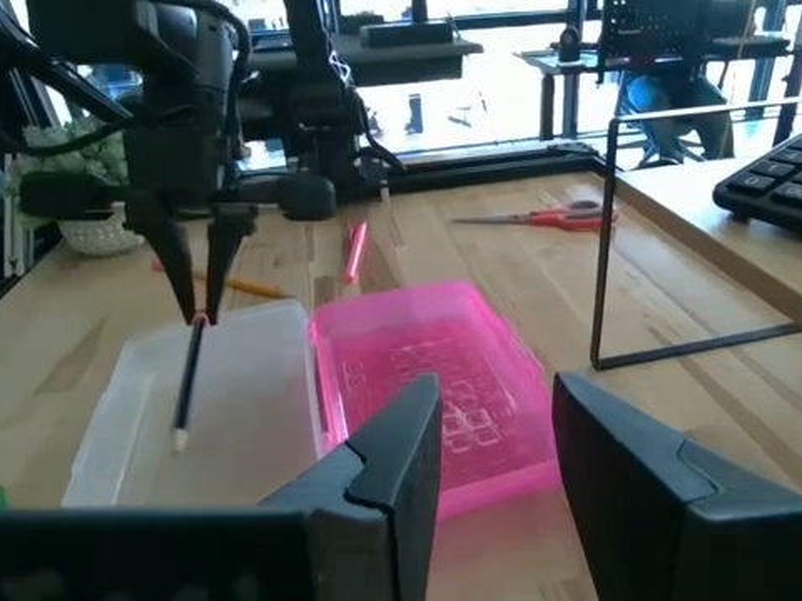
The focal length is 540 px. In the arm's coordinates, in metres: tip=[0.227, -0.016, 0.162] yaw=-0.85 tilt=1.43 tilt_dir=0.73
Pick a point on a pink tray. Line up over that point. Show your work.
Pink tray: pixel (406, 333)
Where the gripper would land: below the picture
Offset right in the picture: about -0.055 m
Offset up in the picture: about 0.296 m
Picture right, in the arm's axes = (cos(yaw), sin(yaw)) = (cos(-0.85), sin(-0.85)) = (0.660, -0.751)
Picture up, in the arm's axes = (-sin(yaw), cos(yaw)) = (0.751, 0.660)
Move = offset right * picture right + offset up * picture up = -0.055 * (0.660, -0.751) + 0.296 * (0.751, 0.660) = (0.186, 0.237) m
Target = tip + move = (0.227, -0.016) + (0.186, 0.237) = (0.413, 0.221) m
Length of the move = sqrt(0.186^2 + 0.237^2) = 0.301 m
Lined up before moving (within 0.02 m)? 0.301 >= 0.02, so no
